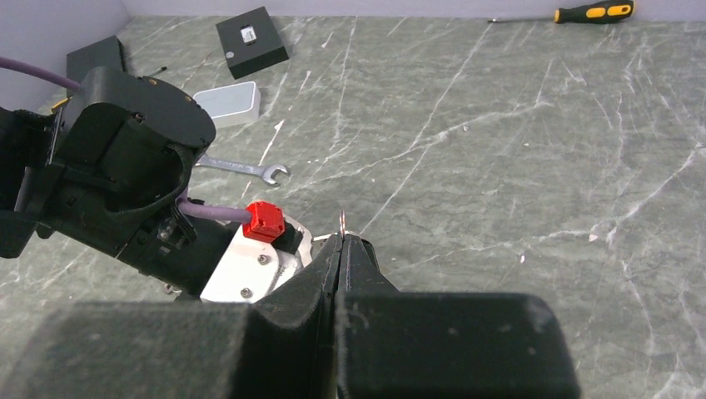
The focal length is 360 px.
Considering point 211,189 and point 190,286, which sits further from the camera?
point 211,189

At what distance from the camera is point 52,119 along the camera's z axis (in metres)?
0.227

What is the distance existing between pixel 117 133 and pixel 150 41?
68.7 cm

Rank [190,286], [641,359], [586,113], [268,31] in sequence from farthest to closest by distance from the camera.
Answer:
1. [268,31]
2. [586,113]
3. [641,359]
4. [190,286]

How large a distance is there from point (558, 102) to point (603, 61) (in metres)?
0.106

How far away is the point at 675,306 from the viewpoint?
31.6 cm

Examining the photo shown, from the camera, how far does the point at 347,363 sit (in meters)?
0.030

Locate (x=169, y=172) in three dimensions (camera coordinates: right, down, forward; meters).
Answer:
(-0.113, -0.015, 0.213)

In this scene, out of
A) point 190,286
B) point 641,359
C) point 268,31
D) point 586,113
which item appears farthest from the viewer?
point 268,31

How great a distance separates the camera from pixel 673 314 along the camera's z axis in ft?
1.027

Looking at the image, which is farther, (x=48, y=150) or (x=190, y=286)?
(x=190, y=286)

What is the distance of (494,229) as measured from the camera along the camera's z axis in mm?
384

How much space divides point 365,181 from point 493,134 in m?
0.174

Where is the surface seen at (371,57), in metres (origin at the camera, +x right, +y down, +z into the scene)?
(0.020, -0.227, 0.584)

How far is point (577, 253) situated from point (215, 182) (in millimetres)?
438

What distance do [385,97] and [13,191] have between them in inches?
16.73

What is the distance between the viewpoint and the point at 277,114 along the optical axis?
0.544 m

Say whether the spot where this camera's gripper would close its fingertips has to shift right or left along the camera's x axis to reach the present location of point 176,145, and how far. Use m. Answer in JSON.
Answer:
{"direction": "left", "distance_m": 0.096}

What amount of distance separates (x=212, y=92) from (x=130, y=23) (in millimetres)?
429

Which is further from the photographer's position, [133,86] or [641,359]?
[641,359]

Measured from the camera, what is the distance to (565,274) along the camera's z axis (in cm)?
34.7

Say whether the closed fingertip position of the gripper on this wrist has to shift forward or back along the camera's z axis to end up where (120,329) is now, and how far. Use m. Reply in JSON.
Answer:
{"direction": "back", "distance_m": 0.117}

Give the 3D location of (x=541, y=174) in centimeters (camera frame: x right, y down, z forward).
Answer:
(20.9, -2.7, 41.3)

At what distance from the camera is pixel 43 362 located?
3.0 cm

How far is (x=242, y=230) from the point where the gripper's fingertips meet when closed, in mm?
87

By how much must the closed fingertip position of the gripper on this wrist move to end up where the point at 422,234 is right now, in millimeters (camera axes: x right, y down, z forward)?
(74, 22, 245)

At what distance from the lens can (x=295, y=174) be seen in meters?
0.471
